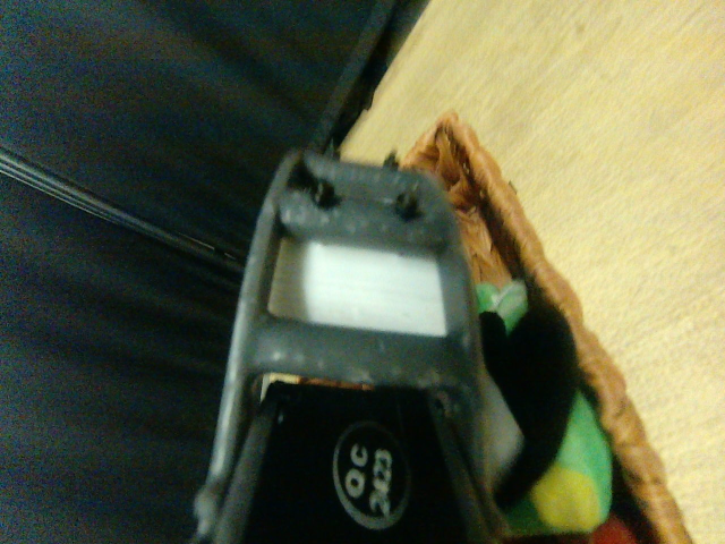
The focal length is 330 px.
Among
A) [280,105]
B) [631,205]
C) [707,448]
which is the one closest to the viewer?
[707,448]

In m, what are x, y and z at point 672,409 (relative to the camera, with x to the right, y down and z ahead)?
(0.136, 0.063, 0.140)

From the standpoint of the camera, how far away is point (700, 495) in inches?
4.87

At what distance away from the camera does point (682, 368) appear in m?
0.141

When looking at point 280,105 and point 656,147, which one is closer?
point 656,147

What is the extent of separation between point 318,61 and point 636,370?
399mm

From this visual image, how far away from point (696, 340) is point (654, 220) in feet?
0.183

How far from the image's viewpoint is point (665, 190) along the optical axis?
0.164 m

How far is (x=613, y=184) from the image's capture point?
0.604 feet

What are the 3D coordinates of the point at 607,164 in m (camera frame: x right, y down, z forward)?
(0.148, -0.046, 0.190)

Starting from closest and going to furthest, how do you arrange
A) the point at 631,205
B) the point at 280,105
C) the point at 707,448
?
the point at 707,448 < the point at 631,205 < the point at 280,105

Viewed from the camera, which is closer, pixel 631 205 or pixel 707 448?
pixel 707 448

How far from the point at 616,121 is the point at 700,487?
17.2 cm

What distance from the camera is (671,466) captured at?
13.5 cm

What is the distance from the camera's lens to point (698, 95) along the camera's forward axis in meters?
0.161

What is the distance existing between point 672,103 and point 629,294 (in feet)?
0.319

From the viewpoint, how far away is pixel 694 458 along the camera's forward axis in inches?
5.08

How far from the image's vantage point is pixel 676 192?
0.160m

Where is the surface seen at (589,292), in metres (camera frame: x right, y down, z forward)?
(0.130, 0.021, 0.179)

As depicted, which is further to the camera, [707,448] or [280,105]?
[280,105]

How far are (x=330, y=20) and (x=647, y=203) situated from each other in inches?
13.57

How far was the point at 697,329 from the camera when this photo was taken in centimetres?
14.0

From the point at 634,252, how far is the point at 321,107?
0.362m
